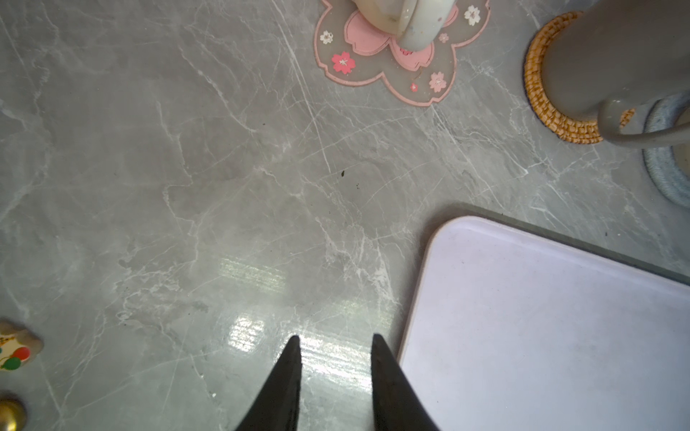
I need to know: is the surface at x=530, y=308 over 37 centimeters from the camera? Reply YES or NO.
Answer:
NO
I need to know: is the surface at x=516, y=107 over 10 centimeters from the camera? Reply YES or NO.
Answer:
YES
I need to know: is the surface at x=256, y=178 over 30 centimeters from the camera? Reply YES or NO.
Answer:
NO
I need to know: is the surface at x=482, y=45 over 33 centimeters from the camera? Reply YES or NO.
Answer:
NO
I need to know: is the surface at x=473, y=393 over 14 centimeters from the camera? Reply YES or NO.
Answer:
YES
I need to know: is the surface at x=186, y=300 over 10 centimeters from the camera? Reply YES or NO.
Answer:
YES
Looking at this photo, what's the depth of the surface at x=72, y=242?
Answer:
Approx. 18.1 centimeters
